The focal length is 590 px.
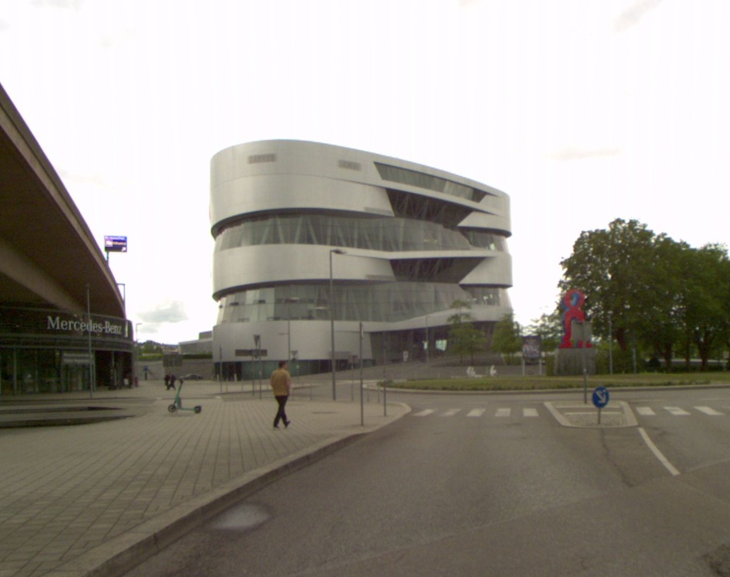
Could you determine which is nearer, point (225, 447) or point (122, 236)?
point (225, 447)

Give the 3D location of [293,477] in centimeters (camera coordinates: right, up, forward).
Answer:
(-109, -300, 908)

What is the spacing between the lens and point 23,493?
7.48 meters

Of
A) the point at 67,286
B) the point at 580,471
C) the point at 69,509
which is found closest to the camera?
the point at 69,509

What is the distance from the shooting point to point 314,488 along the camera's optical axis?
824cm

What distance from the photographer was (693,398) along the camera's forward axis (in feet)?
76.3

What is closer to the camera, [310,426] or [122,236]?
[310,426]

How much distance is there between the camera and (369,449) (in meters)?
12.4

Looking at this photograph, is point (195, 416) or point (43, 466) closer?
point (43, 466)

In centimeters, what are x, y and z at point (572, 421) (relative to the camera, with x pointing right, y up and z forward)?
(555, -355, 1504)

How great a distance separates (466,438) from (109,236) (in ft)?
187

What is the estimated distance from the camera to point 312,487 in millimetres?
8396

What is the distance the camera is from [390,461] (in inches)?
418

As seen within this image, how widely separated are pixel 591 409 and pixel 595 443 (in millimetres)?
8249

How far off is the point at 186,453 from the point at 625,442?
8.26m

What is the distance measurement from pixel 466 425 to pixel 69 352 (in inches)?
1903

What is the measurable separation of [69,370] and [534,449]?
6273 centimetres

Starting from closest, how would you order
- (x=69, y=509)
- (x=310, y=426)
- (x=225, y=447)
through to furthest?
(x=69, y=509), (x=225, y=447), (x=310, y=426)

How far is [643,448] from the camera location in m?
10.0

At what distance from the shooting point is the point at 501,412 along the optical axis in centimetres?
1945

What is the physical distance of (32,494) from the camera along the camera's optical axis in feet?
24.2

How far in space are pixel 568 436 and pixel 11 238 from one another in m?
37.3

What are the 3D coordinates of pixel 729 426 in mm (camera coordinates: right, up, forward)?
(8638, -3254, 13115)
